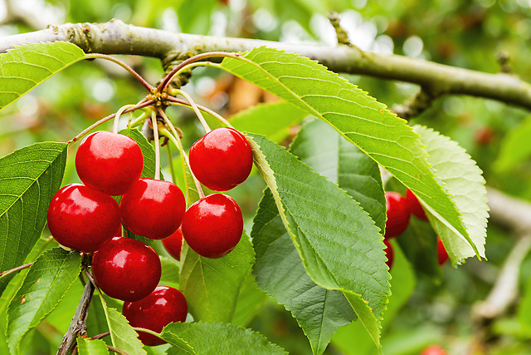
The actual distance between the glossy red cherry seen at (x=83, y=218) and the green leaf seen at (x=351, y=121) is close to 8.8cm.
Going straight from the surface at (x=94, y=210) to the surface at (x=205, y=248) covers 3.5cm.
Given the surface at (x=205, y=248) and the surface at (x=224, y=299), the farther one from the lens is the surface at (x=224, y=299).
The distance from the camera to the glossy red cherry seen at (x=83, y=218) is 22.3cm.
By my estimate, the green leaf seen at (x=351, y=121) is 24.1cm from the camera.
distance from the surface at (x=333, y=112) to the surface at (x=224, y=299) is roughly 7.8cm
